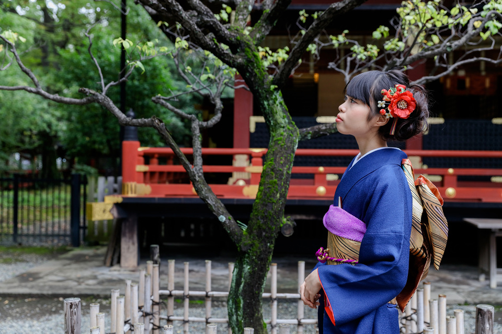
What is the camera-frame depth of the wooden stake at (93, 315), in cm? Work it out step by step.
Opposite edges: (94, 302), (94, 326)
Real size across the view ≈ 15.5 cm
Apparent size = 326 - 302 = 24 px
Focal length ≈ 420 px
Distance = focal length × real size / apparent size = 420 × 15.5 / 24 = 271.2 cm
